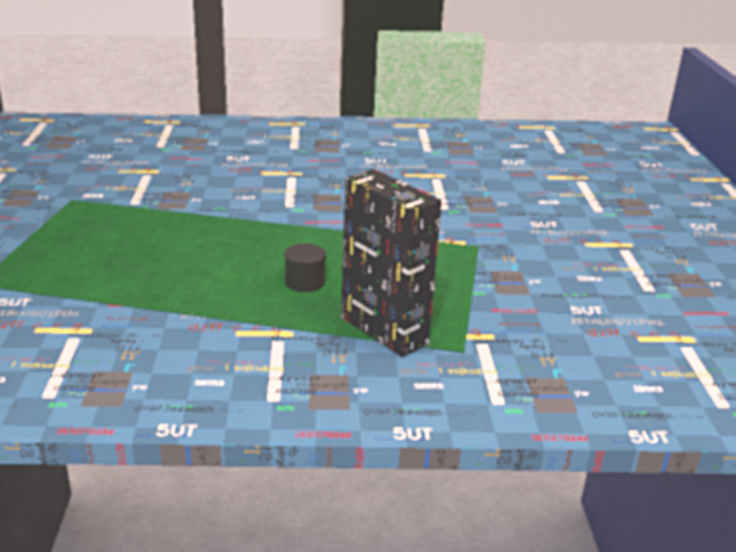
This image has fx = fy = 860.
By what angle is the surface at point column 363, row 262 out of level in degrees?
90
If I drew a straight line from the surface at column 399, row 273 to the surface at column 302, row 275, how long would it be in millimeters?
162
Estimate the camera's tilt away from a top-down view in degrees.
60
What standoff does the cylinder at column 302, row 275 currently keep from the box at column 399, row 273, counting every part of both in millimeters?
59
